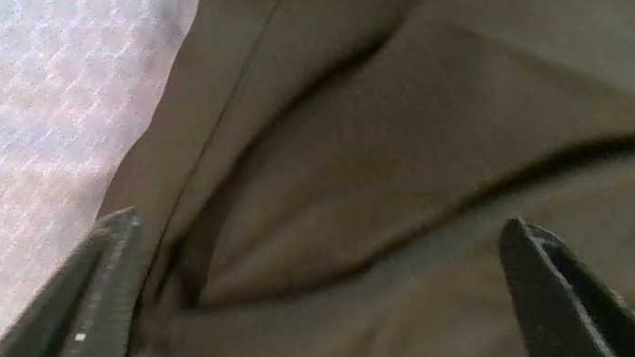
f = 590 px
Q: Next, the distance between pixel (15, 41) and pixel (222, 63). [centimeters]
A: 6.4
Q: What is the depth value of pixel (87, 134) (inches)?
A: 6.9
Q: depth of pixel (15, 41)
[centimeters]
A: 16.6
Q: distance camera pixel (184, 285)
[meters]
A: 0.168
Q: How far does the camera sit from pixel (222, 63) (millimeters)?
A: 153
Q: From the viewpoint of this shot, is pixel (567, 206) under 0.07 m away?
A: No.
